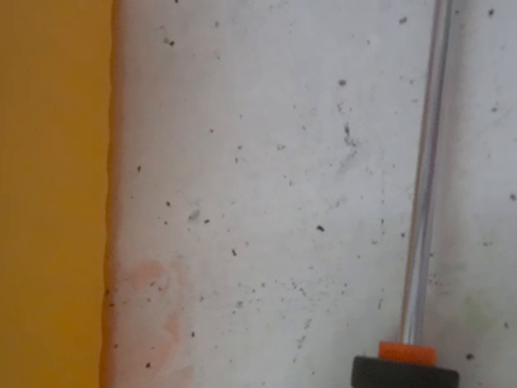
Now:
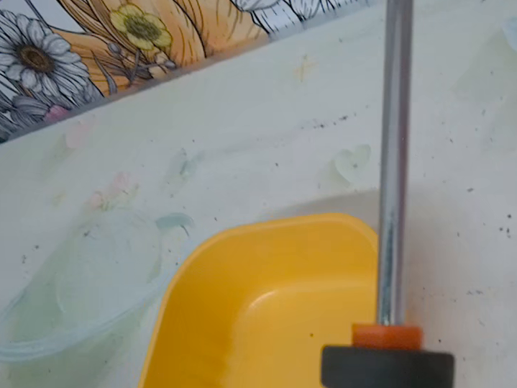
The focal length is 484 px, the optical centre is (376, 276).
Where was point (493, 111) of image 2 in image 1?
out of view
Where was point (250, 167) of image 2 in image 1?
out of view
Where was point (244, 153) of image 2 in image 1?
out of view
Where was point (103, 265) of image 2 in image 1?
out of view
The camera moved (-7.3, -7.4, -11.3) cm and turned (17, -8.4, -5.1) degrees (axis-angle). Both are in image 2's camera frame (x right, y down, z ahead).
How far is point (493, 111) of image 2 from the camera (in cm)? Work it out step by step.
Match in image 1: out of view, so can't triangulate
Estimated depth ≈ 34.1 cm
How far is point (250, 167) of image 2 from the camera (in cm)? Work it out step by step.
Match in image 1: out of view, so can't triangulate
Estimated depth ≈ 42.6 cm
